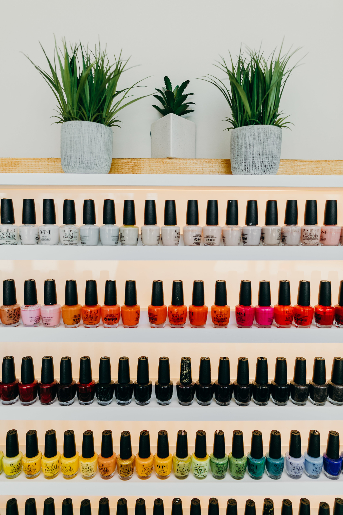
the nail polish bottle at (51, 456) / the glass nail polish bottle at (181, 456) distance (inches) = 9
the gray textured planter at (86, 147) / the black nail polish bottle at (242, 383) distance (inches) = 19
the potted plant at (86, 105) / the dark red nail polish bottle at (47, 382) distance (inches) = 19
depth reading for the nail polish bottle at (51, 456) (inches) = 25
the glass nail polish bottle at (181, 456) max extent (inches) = 3
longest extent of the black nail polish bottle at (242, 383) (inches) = 3
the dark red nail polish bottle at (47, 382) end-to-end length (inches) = 3
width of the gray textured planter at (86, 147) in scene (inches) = 4
